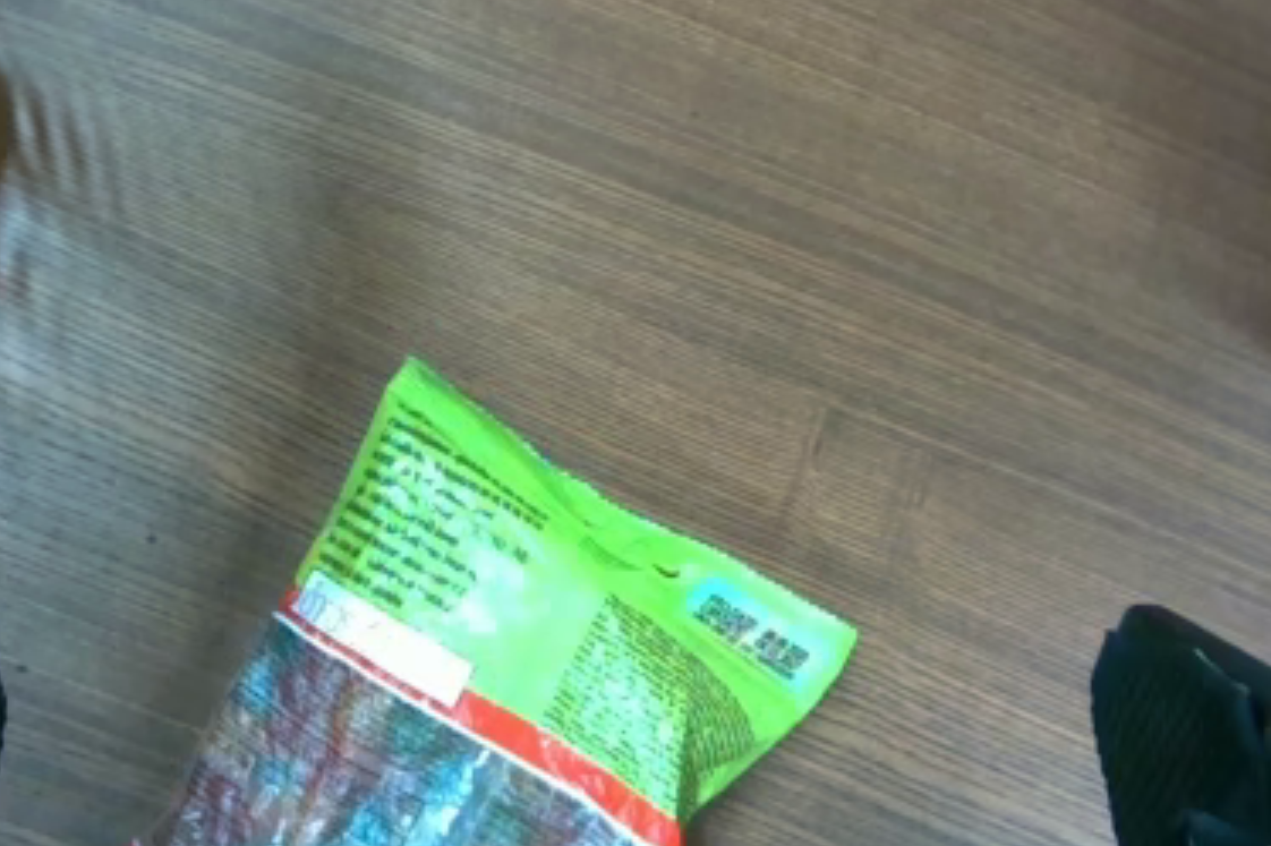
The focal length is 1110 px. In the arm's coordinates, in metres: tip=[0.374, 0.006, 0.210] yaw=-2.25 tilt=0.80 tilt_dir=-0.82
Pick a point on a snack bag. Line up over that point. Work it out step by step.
Snack bag: at (531, 671)
Going straight down, the gripper lands at: (434, 665)
Gap right in the picture ≈ 0.024 m
Gap up in the picture ≈ -0.001 m
Picture right, in the arm's axes = (cos(yaw), sin(yaw)) = (cos(-2.25), sin(-2.25)) = (-0.628, -0.778)
Picture up, in the arm's axes = (-sin(yaw), cos(yaw)) = (0.778, -0.628)
Move = gap right · picture right + gap up · picture up = 0.024 · (-0.628, -0.778) + (-0.001) · (0.778, -0.628) = (-0.016, -0.018) m
Target = tip + move = (0.374, 0.006) + (-0.016, -0.018) = (0.358, -0.012) m
Distance to move = √((-0.016)² + (-0.018)²) = 0.024 m
Lined up to begin with (within 0.02 m)? 0.024 ≥ 0.02, so no
